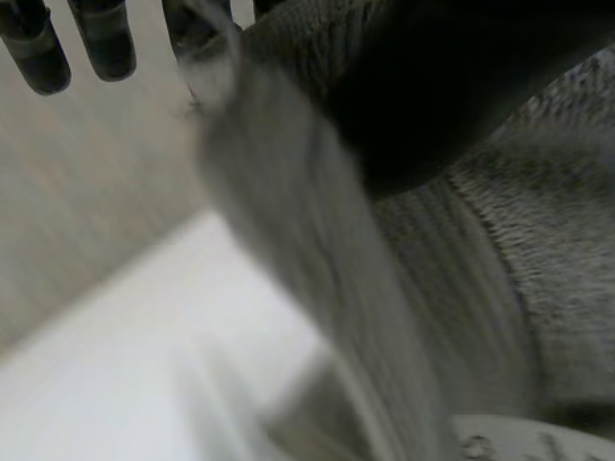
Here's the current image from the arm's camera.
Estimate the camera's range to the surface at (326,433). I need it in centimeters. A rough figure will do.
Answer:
27cm or so.
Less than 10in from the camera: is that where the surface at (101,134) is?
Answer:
no
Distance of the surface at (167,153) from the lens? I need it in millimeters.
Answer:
The depth is 610mm.
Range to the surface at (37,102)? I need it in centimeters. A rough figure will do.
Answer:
54cm.
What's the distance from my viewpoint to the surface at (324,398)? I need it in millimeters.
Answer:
That's 284mm.
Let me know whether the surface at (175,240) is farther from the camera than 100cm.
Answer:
no
